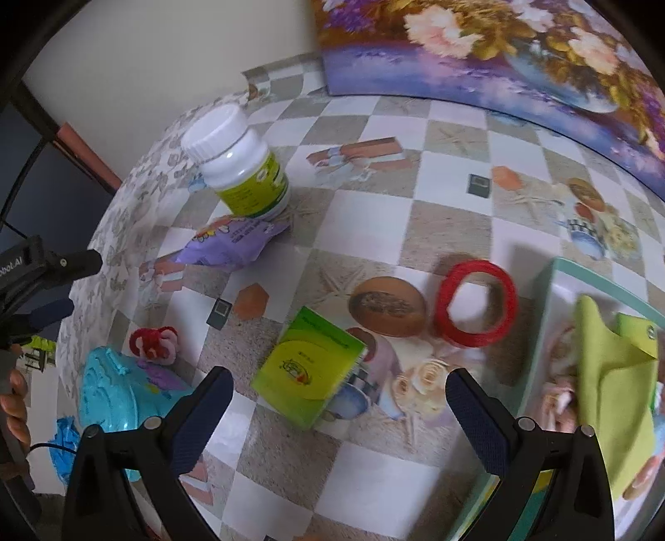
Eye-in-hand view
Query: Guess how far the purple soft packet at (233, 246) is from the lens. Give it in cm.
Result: ~16.9 centimetres
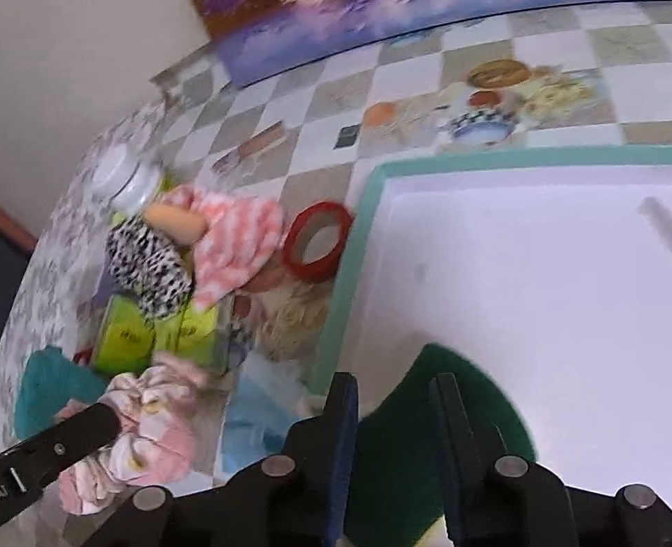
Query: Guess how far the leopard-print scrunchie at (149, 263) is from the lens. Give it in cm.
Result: ~28.6 centimetres
